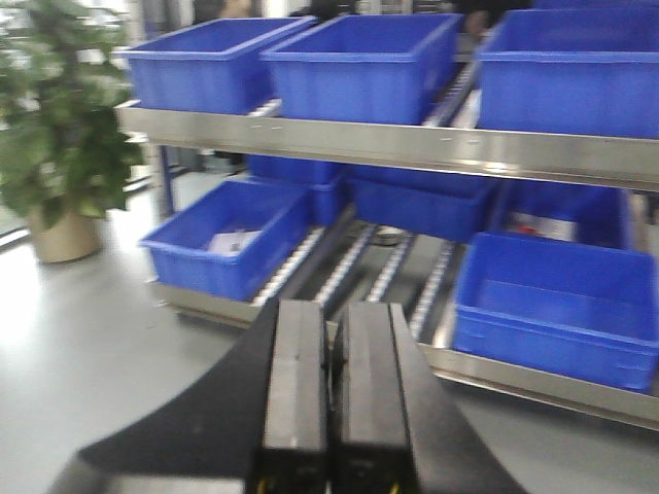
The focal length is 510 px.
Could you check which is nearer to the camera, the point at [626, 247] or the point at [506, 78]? the point at [506, 78]
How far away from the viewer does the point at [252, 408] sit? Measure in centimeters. roughly 8 centimetres
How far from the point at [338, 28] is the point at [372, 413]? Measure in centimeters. roughly 158 centimetres
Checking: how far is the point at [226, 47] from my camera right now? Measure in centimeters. roughly 171 centimetres
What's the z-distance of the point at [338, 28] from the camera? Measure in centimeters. roughly 154 centimetres
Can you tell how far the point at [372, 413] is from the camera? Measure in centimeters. roughly 8 centimetres
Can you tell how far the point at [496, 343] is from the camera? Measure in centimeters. roughly 119 centimetres
